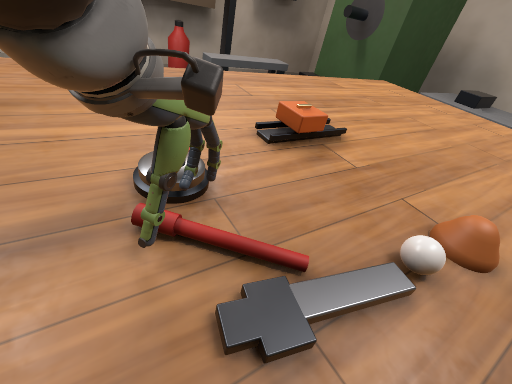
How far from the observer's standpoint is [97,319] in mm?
228

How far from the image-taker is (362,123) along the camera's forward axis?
0.821m

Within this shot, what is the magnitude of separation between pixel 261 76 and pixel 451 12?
280.7cm

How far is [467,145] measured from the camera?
2.763 ft

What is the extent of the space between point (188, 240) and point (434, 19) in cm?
336.4

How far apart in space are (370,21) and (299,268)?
10.178 ft

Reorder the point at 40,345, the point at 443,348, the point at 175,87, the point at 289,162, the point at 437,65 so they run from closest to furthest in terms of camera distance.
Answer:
the point at 175,87 < the point at 40,345 < the point at 443,348 < the point at 289,162 < the point at 437,65

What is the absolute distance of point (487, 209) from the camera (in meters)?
0.522

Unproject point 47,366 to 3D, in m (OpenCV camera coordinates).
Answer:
(-0.155, 0.130, 0.196)

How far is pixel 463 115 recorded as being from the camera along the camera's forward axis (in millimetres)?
1204

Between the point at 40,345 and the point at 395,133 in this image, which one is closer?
the point at 40,345

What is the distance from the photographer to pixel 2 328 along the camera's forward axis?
21.0cm

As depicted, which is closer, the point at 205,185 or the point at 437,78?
the point at 205,185

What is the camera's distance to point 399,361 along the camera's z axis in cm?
24.8

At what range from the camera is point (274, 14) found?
425.1 centimetres

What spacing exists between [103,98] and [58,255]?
191mm

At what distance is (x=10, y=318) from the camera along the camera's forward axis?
21.7 centimetres

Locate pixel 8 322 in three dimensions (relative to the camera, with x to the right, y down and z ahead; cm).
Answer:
(-20.1, 10.6, 21.4)

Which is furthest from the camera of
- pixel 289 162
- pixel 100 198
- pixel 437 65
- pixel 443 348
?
pixel 437 65

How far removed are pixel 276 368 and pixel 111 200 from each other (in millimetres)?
279

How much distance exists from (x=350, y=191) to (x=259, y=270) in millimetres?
261

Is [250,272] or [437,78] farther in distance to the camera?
[437,78]

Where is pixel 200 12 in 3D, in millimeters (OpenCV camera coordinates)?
(-778, -2516, 3688)
